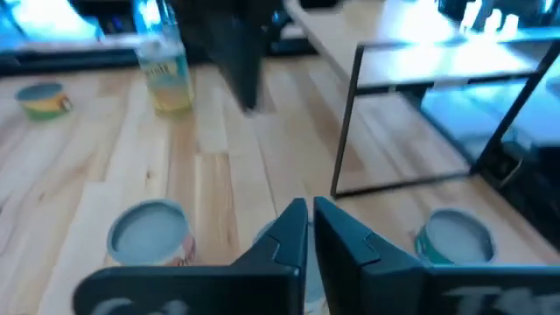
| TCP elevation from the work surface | 17.3 cm |
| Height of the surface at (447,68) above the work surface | 15.2 cm |
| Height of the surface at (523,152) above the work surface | 5.7 cm |
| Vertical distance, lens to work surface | 26.1 cm |
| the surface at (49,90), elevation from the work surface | 3.2 cm |
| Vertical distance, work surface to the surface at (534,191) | 3.1 cm |
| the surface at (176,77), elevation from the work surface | 6.4 cm |
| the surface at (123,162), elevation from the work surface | 0.0 cm |
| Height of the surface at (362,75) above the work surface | 15.2 cm |
